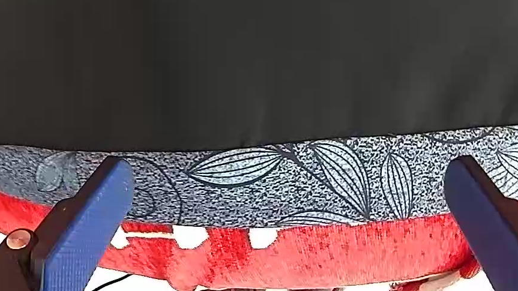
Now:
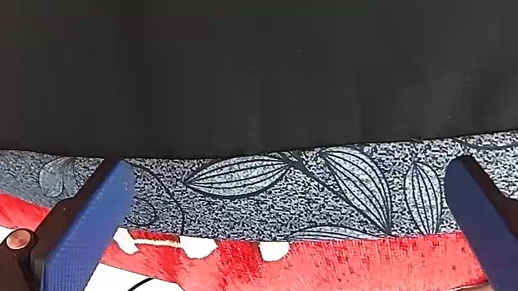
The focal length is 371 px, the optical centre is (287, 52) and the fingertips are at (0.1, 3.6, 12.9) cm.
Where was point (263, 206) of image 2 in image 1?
[257, 194]
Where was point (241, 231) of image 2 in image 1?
[235, 219]
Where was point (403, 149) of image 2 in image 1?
[379, 142]
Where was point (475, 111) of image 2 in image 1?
[444, 112]
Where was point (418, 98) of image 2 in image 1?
[394, 99]
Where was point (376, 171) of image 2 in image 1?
[356, 162]
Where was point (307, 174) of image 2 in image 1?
[298, 164]
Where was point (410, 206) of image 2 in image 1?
[385, 192]
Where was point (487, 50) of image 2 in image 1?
[453, 61]
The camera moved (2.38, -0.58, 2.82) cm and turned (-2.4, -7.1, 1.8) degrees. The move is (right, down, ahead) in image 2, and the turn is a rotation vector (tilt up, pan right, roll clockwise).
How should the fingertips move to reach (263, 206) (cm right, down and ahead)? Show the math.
Same point in image 1: (257, 194)
Lens distortion: small
Corrected for the turn = (257, 194) rotated by (2.4, 7.1, -1.8) degrees = (307, 176)
Disparity in x = 307 - 263 = 44 px
Pixels from centre = 307 - 287 = 20 px
Depth = (focal length × move right - pixels from centre × move ahead) / disparity = (371 × 2.38 - 20 × 2.82) / 44 = (882.98 - 56.4) / 44 = 826.58 / 44 = 18.8 cm
Right of the camera ≈ -1.3 cm
Down from the camera ≈ 8.3 cm
From the fingertips = (right, down, depth) - fingertips = (-1.3, 8.3, 18.8) - (0.1, 3.6, 12.9) = (-1.4, 4.7, 5.9) cm
Would the fingertips close on that exact spot? no
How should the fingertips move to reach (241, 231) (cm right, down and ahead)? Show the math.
Same point in image 1: (235, 219)
Lens distortion: large, but it has little effect on this depth
Corrected for the turn = (235, 219) rotated by (2.4, 7.1, -1.8) degrees = (287, 200)
Disparity in x = 287 - 241 = 46 px
Pixels from centre = 287 - 287 = 0 px
Depth = (focal length × move right - pixels from centre × move ahead) / disparity = (371 × 2.38 - 0 × 2.82) / 46 = (882.98 - 0) / 46 = 882.98 / 46 = 19.2 cm
Right of the camera ≈ -2.6 cm
Down from the camera ≈ 10.2 cm
From the fingertips = (right, down, depth) - fingertips = (-2.6, 10.2, 19.2) - (0.1, 3.6, 12.9) = (-2.7, 6.6, 6.3) cm
Would the fingertips close on that exact spot? no
